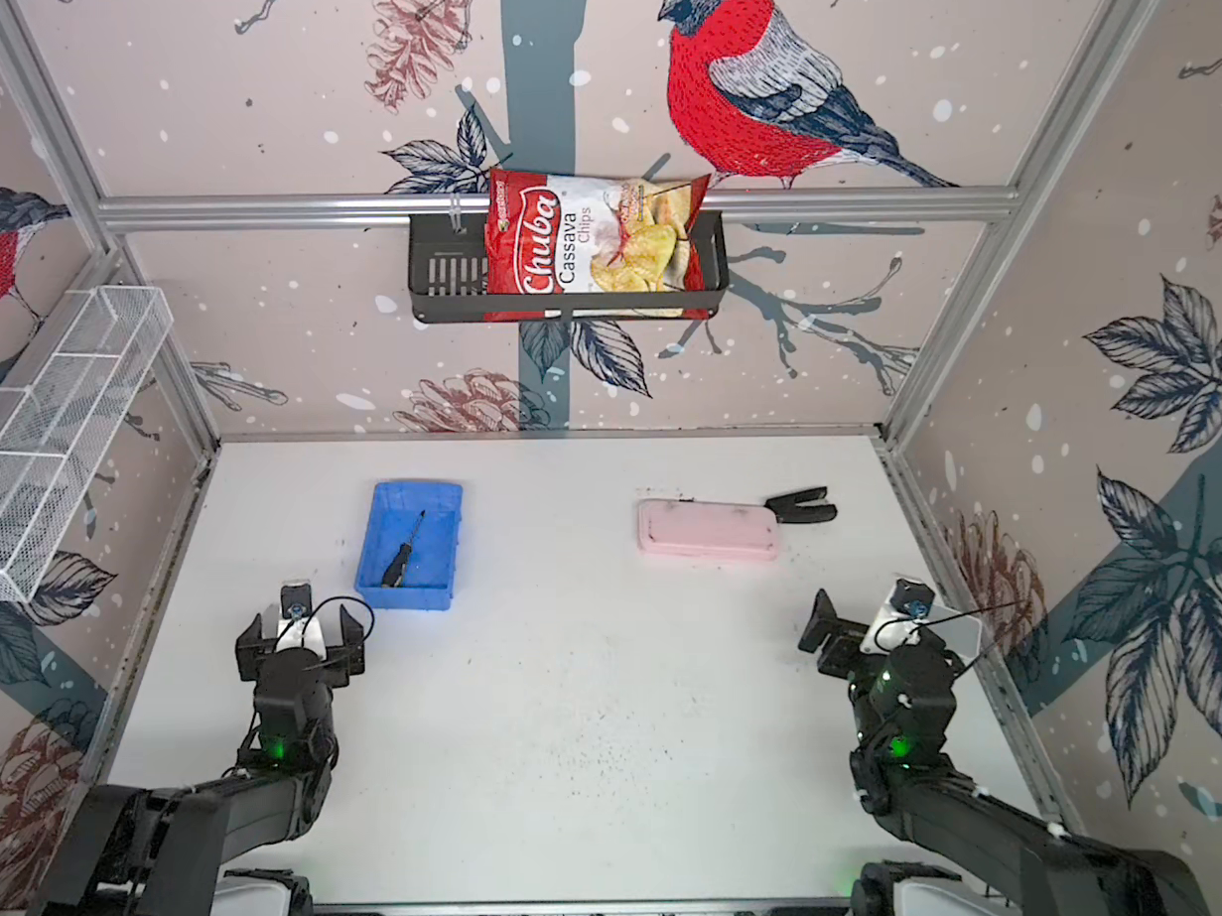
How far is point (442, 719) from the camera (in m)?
0.92
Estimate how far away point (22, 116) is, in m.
0.83
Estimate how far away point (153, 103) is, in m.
0.86
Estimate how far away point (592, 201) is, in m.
0.87
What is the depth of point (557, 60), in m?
0.85
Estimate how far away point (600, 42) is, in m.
0.84
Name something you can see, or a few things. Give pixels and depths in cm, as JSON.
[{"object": "white wire mesh shelf", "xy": [50, 427], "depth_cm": 81.4}, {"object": "red cassava chips bag", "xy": [552, 231], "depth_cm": 88.6}]
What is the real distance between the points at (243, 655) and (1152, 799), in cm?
100.0
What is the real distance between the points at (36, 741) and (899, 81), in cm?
128.2
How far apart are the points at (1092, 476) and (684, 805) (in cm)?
60.6
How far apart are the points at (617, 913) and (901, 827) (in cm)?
31.2
